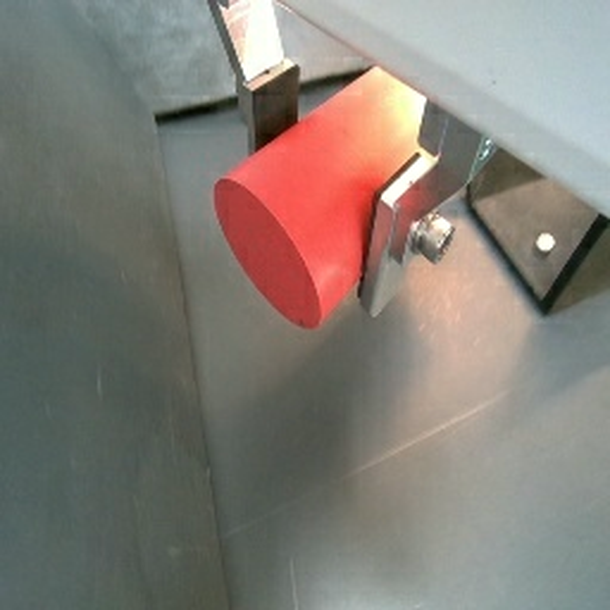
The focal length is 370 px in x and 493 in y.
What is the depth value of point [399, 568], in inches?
Around 6.3 inches
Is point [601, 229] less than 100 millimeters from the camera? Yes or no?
No
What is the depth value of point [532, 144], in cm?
Around 6.1 centimeters
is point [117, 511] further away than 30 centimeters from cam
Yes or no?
No
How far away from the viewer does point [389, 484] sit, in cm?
Around 17.8 centimeters
